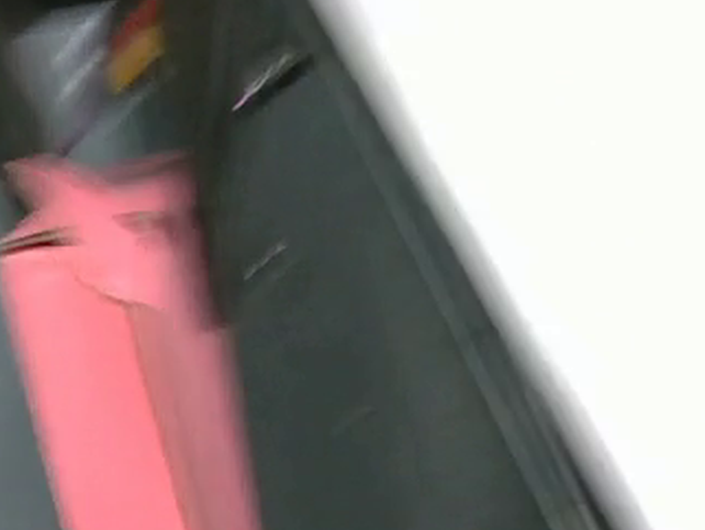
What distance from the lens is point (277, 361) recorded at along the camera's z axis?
0.394m

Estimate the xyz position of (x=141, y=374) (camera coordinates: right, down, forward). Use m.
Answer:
(-0.033, 0.017, 0.132)

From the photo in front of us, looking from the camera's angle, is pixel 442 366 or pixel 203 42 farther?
pixel 442 366

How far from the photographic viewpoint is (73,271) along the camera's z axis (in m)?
0.130

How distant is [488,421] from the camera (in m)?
0.344

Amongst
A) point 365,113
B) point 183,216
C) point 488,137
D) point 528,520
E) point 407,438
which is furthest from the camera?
point 365,113

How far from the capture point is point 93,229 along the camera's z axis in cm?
13.5

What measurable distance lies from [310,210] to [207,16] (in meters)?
0.266

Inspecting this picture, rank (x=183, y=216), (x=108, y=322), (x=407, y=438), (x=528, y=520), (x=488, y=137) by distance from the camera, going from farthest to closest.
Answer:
(x=488, y=137)
(x=407, y=438)
(x=528, y=520)
(x=183, y=216)
(x=108, y=322)

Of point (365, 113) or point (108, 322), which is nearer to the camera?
point (108, 322)

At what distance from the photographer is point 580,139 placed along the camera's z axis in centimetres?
36.3

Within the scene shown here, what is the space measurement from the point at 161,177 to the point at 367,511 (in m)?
0.231

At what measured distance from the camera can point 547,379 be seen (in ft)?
1.110

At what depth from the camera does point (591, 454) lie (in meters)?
0.323

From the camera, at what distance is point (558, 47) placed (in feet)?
1.248

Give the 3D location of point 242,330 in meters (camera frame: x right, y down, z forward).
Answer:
(-0.053, 0.031, 0.409)

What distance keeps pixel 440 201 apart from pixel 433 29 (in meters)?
0.089

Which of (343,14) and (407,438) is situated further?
(343,14)

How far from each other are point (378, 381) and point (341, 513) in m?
0.056

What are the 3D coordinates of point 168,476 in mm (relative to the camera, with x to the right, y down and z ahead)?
(-30, 34, 137)

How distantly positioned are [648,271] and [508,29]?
13.1 cm

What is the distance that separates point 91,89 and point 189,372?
414 mm

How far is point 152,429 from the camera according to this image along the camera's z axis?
135 millimetres
